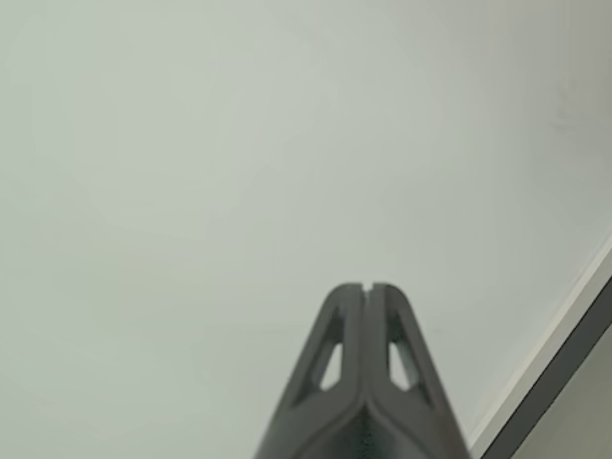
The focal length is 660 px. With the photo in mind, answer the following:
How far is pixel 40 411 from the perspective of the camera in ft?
2.69

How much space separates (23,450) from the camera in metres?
0.85

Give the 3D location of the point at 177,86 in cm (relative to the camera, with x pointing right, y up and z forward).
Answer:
(-12.7, 13.9, 65.9)

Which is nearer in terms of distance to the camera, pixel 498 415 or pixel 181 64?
pixel 181 64

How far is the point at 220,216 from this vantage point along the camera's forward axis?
0.72 meters

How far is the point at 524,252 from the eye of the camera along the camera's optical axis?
2.430 ft

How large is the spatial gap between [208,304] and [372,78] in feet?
1.03

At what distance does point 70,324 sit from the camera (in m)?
0.77

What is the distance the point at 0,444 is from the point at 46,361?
14.8 cm

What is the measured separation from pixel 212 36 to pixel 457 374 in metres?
0.49

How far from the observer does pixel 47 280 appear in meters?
0.75

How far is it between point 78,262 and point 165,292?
0.10 metres

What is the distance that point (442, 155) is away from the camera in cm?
69.1

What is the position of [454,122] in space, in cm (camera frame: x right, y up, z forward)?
(15.1, 11.2, 67.6)

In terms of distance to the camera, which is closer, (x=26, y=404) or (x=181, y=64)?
(x=181, y=64)

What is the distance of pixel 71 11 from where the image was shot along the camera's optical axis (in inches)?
24.76

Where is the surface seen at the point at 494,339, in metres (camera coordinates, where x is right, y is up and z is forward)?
(0.231, -0.136, 0.792)

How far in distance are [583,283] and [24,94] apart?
0.64 meters

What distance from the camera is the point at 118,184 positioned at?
2.298 ft

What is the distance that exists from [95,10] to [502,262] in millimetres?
497
